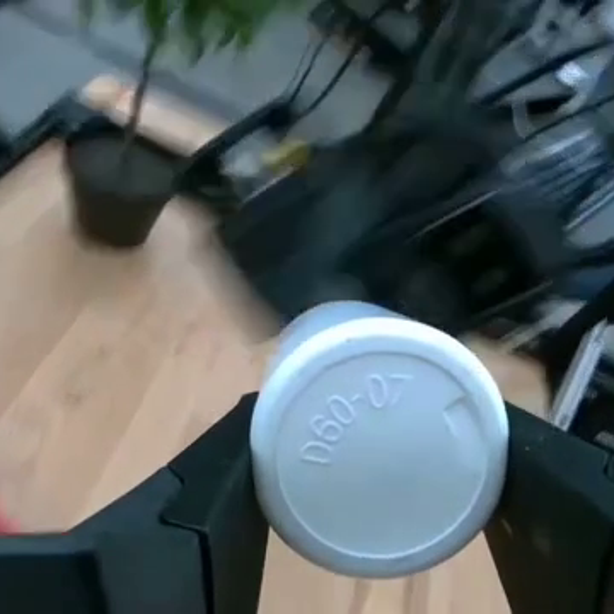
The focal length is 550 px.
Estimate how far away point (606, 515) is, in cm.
6.0
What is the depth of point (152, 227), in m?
0.61
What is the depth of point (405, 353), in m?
0.08
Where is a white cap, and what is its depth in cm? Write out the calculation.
Location: (381, 417)
Endpoints: (369, 575), (387, 318)
Apparent span = √((387 − 369)² + (575 − 318)²) = 258 px
Physical span ≈ 4.0 cm
Depth = focal length × physical span / apparent span = 550 × 4.0 / 258 = 8.5 cm
